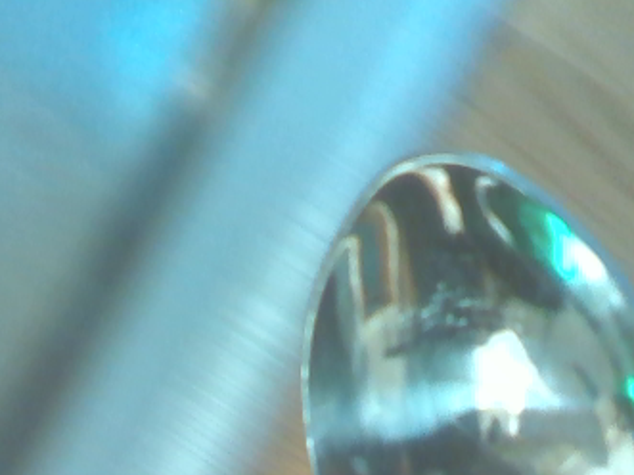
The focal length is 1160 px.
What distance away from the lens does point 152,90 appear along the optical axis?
1.607ft

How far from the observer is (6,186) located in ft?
1.569

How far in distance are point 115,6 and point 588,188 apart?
208 mm

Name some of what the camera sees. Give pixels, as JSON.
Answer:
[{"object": "spoon", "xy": [493, 456]}]

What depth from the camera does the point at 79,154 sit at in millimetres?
483

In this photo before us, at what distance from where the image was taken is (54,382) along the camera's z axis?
1.561ft

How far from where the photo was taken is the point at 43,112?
0.482 metres

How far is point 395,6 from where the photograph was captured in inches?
12.41

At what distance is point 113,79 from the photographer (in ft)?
1.600

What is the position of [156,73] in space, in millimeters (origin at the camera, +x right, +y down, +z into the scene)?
(-68, -69, 490)

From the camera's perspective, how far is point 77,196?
0.482m

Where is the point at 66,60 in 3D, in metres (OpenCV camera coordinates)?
(-0.105, -0.074, 0.485)
